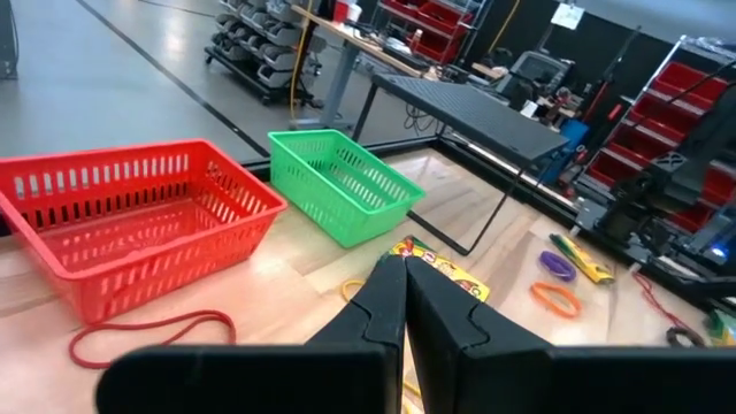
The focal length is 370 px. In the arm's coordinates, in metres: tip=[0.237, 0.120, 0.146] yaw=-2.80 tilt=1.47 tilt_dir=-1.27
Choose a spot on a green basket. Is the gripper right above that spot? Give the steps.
Green basket: pixel (372, 196)
Where the gripper would land: below the picture
Error right in the picture ≈ 0.031 m
Error up in the picture ≈ 0.322 m
Picture right, in the arm's axes = (cos(yaw), sin(yaw)) = (cos(-2.80), sin(-2.80)) = (-0.942, -0.335)
Picture up, in the arm's axes = (-sin(yaw), cos(yaw)) = (0.335, -0.942)
Move = error right × picture right + error up × picture up = 0.031 × (-0.942, -0.335) + 0.322 × (0.335, -0.942) = (0.079, -0.314) m
New position = tip + move = (0.237, 0.120) + (0.079, -0.314) = (0.316, -0.194) m
Distance to move = √(0.079² + (-0.314)²) = 0.324 m
Lined up (within 0.02 m)? 0.324 ≥ 0.02, so no
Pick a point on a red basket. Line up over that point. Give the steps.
Red basket: pixel (133, 217)
Where the gripper would land: below the picture
Error right in the picture ≈ -0.165 m
Error up in the picture ≈ 0.173 m
Picture right, in the arm's axes = (cos(yaw), sin(yaw)) = (cos(-2.80), sin(-2.80)) = (-0.942, -0.335)
Picture up, in the arm's axes = (-sin(yaw), cos(yaw)) = (0.335, -0.942)
Move = error right × picture right + error up × picture up = -0.165 × (-0.942, -0.335) + 0.173 × (0.335, -0.942) = (0.213, -0.108) m
New position = tip + move = (0.237, 0.120) + (0.213, -0.108) = (0.450, 0.012) m
Distance to move = √(0.213² + (-0.108)²) = 0.239 m
Already lined up (within 0.02 m)? 0.239 ≥ 0.02, so no
